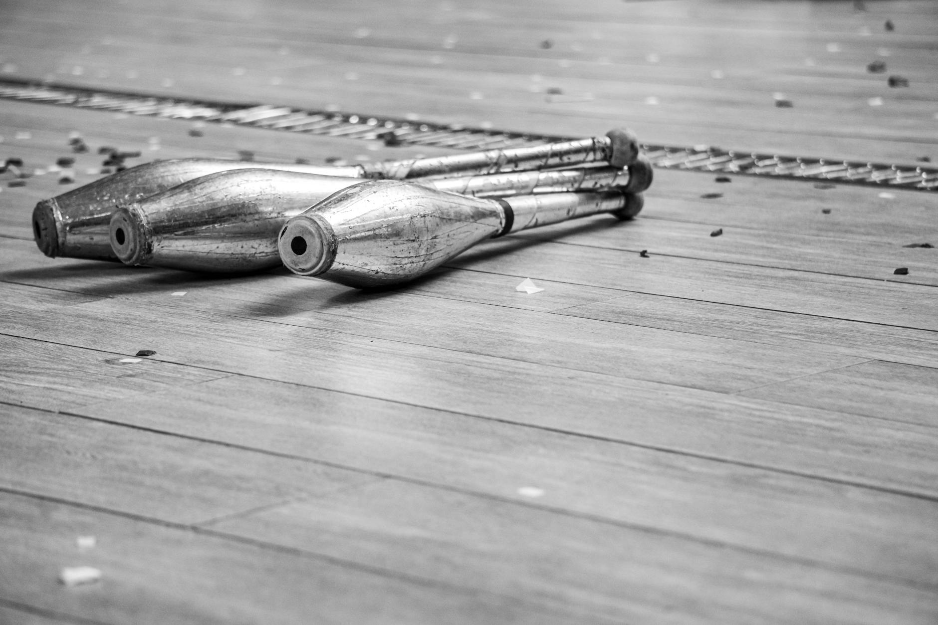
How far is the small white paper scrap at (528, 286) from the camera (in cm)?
199.6
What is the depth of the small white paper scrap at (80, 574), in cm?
159.3
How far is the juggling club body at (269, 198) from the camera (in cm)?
198.9
